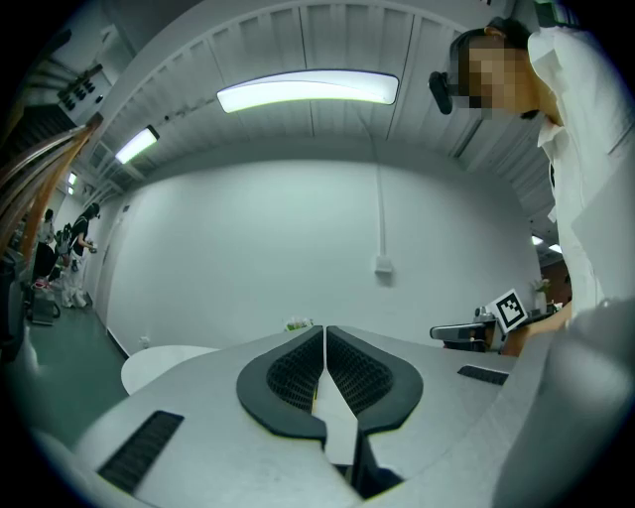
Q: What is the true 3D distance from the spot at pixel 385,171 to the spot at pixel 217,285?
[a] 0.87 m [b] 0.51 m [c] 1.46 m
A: c
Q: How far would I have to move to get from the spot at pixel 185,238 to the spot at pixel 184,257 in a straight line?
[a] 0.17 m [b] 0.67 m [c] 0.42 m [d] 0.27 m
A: a
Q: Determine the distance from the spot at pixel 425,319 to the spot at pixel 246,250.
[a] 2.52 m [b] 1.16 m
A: b
